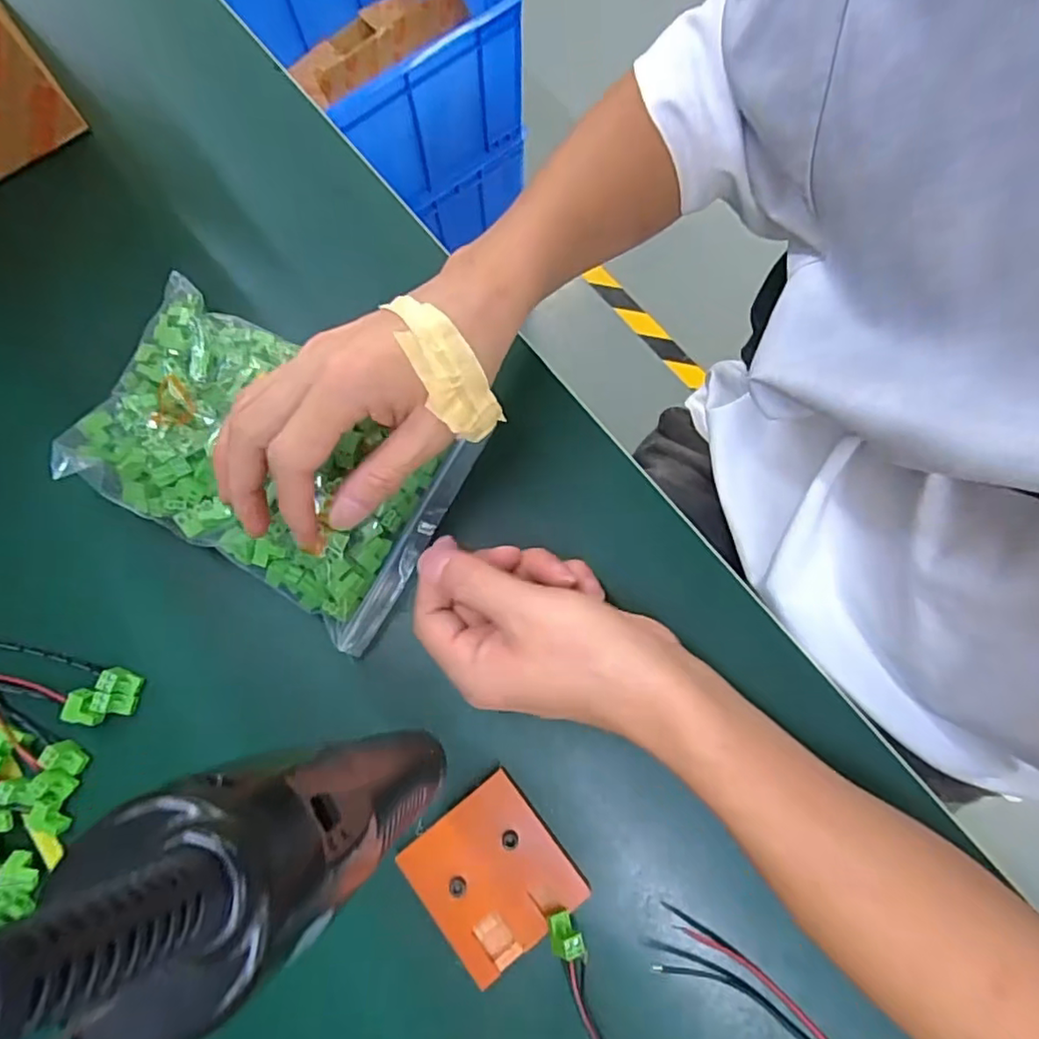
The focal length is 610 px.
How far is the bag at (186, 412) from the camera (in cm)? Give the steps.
Opposite edges: (120, 374), (420, 554)
Physical size ~ 20.6 cm
Size in the image = sqrt((420 - 120)**2 + (554 - 374)**2) = 350 px
Distance from the camera = focal length * physical size / size in the image = 610 * 20.6 / 350 = 35.9 cm
